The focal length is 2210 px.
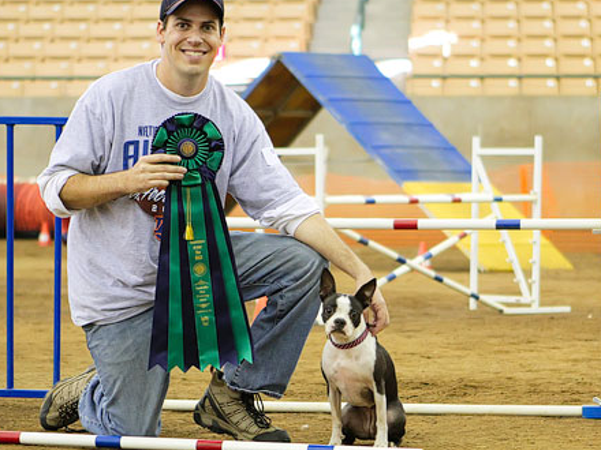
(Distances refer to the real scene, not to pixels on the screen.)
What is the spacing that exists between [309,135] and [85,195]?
25420 millimetres

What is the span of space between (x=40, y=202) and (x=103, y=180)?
24.3m

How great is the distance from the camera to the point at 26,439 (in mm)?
7272

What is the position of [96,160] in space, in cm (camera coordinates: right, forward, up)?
(-67, 728, 21)

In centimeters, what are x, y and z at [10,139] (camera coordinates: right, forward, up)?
(-123, 934, 36)

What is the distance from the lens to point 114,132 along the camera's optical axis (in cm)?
732

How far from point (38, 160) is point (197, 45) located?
26485 mm

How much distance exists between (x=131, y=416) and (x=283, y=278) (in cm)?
71

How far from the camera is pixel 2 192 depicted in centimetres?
3164

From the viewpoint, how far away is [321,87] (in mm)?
19476

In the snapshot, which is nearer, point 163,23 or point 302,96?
point 163,23

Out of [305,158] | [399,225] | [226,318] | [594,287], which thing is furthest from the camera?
[305,158]

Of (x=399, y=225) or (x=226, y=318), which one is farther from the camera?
(x=399, y=225)

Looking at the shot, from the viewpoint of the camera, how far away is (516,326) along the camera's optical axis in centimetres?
1519

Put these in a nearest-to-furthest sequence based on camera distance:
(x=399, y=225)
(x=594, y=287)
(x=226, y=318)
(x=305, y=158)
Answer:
(x=226, y=318) → (x=399, y=225) → (x=594, y=287) → (x=305, y=158)

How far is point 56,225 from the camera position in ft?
29.8

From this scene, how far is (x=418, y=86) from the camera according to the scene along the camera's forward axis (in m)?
31.6

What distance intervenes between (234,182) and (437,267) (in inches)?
726

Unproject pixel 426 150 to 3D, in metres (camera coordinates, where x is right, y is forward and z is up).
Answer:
(1.12, 19.63, 0.66)

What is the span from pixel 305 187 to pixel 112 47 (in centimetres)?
551

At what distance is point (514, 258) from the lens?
17.1 metres

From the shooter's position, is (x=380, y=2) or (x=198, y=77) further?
(x=380, y=2)

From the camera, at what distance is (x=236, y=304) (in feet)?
24.1
